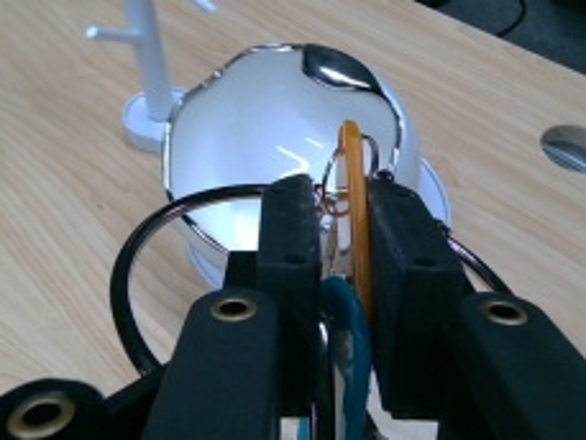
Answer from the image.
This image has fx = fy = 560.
In terms of distance to the camera, between the point at (252, 3) and the point at (495, 190) the larger belongs to the point at (252, 3).
From the viewpoint of this photo, the point at (523, 361) is 2.5 inches away.
In camera coordinates, the point at (98, 113) has a depth of 17.0 inches.
The image puts the point at (31, 262) at a depth of 13.7 inches.
The camera sees the point at (244, 98) at a depth of 12.7 inches.
